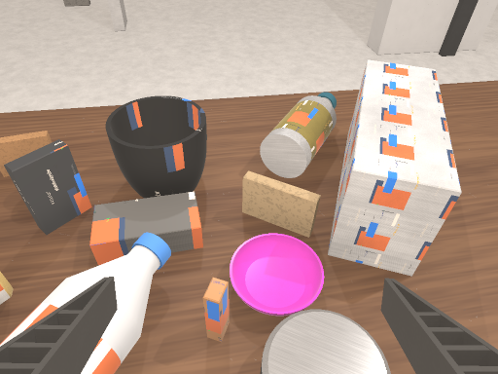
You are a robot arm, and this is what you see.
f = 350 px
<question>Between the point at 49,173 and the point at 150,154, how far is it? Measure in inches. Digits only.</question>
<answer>3.6</answer>
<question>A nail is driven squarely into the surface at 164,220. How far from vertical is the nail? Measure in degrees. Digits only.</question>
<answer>0</answer>
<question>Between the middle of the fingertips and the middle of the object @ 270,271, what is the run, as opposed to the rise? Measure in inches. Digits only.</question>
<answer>4.3</answer>
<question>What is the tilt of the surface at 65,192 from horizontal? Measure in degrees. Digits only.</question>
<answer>90</answer>
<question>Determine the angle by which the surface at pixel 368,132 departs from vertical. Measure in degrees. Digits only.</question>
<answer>90</answer>
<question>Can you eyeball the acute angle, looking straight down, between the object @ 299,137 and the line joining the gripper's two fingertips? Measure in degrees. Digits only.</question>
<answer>62</answer>
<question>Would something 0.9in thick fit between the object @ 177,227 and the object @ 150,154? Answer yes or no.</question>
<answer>No.</answer>
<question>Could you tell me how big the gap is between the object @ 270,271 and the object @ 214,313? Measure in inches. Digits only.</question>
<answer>0.5</answer>
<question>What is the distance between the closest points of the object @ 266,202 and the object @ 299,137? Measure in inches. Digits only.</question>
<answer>2.4</answer>
